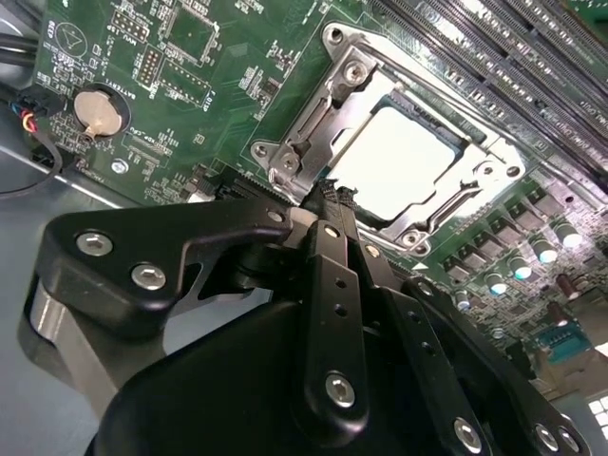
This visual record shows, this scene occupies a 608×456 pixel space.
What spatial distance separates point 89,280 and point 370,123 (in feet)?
0.376

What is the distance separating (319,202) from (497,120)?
3.06 inches

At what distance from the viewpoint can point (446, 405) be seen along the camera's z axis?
6.9 centimetres

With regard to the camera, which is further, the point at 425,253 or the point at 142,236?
the point at 425,253

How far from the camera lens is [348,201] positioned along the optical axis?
152 millimetres

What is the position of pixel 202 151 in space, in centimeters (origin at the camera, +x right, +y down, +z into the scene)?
(-4.5, -3.4, 17.0)

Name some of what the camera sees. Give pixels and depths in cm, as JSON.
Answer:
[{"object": "cpu cover", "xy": [306, 132], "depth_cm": 15.4}]

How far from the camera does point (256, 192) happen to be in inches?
6.90

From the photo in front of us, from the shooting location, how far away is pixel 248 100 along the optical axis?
153 millimetres

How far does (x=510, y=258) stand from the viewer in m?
0.190

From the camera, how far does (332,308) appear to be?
0.269ft

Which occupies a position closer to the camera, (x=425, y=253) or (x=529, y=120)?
(x=529, y=120)

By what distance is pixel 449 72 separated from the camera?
13.8 cm

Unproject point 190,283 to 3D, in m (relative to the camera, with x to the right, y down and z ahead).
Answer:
(-0.027, 0.014, 0.092)

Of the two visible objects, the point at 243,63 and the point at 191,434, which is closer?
the point at 191,434

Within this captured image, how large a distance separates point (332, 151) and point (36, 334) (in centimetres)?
11.7

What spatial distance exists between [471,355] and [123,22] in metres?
0.162

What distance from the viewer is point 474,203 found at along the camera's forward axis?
0.172 meters
